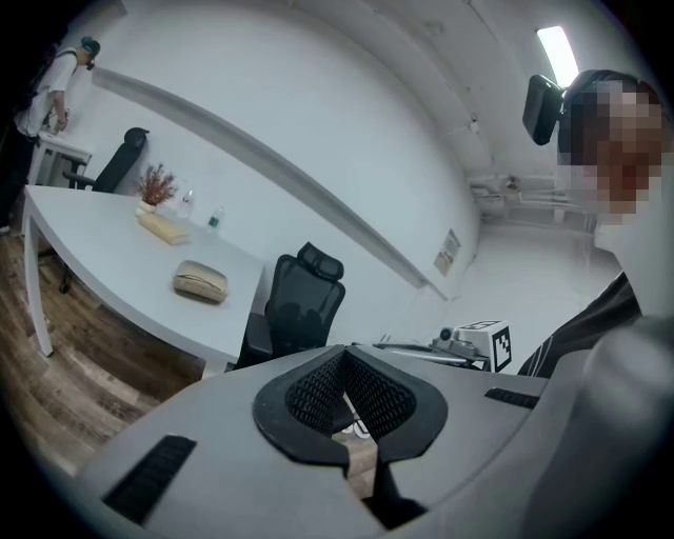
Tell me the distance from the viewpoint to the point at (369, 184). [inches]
47.7
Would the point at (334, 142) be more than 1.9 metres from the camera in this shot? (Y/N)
N
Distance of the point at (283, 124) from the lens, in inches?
33.5
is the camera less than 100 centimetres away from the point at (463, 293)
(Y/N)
N
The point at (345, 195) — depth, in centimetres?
116.1
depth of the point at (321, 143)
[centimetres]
99.0
